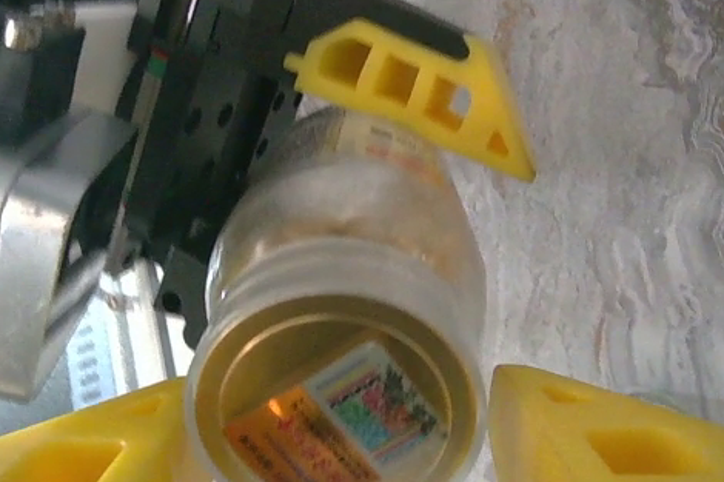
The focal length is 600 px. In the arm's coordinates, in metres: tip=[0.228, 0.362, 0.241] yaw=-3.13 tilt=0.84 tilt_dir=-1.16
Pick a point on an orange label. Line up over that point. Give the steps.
Orange label: pixel (285, 439)
Where the gripper would land: (353, 399)
Gap right in the image ≈ -0.002 m
Gap up in the image ≈ -0.004 m
Image right, in the arm's axes = (cos(yaw), sin(yaw)) = (cos(-3.13), sin(-3.13)) = (-1.000, -0.012)
Image up, in the arm's axes = (-sin(yaw), cos(yaw)) = (0.012, -1.000)
Move = gap right × image right + gap up × image up = -0.002 × (-1.000, -0.012) + (-0.004) × (0.012, -1.000) = (0.002, 0.004) m
Target = tip + move = (0.228, 0.362) + (0.002, 0.004) = (0.230, 0.366) m
Length of the move = √(0.002² + 0.004²) = 0.004 m
Lined up to begin with (within 0.02 m)? 0.004 < 0.02, so yes
